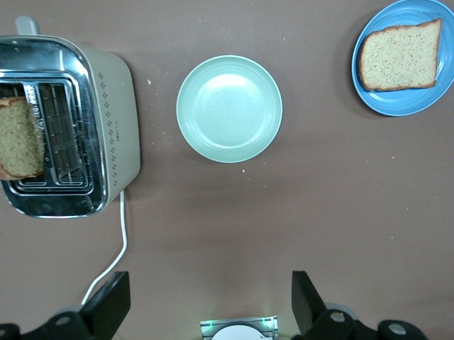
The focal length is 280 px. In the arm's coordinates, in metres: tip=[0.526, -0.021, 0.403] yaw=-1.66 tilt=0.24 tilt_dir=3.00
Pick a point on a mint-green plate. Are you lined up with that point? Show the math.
Mint-green plate: pixel (228, 108)
Spot straight below the gripper: (225, 138)
Gap right in the image ≈ 0.007 m
Gap up in the image ≈ 0.058 m
Image right, in the arm's axes = (cos(yaw), sin(yaw)) = (cos(-1.66), sin(-1.66)) = (-0.089, -0.996)
Image up, in the arm's axes = (-sin(yaw), cos(yaw)) = (0.996, -0.089)
Move = gap right × image right + gap up × image up = 0.007 × (-0.089, -0.996) + 0.058 × (0.996, -0.089) = (0.057, -0.012) m
Goal = tip + move = (0.526, -0.021) + (0.057, -0.012) = (0.583, -0.033) m
Length of the move = √(0.057² + (-0.012)²) = 0.058 m
Lined up (within 0.02 m)? 0.058 ≥ 0.02, so no
